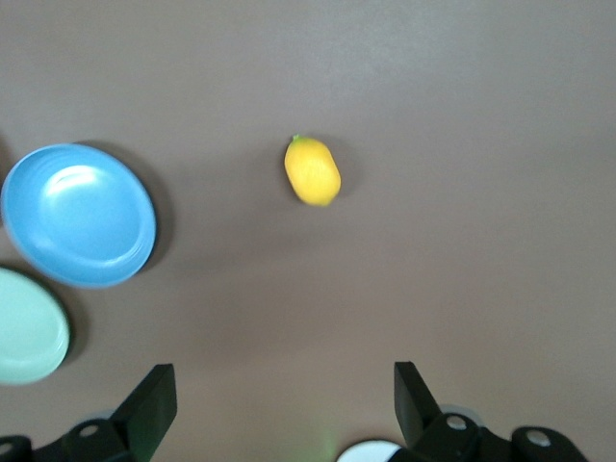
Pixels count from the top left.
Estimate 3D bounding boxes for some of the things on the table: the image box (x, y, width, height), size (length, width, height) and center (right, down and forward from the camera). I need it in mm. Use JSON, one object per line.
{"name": "yellow lemon", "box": [285, 135, 56, 71], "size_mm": [89, 58, 50], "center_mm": [5, -78, 472]}

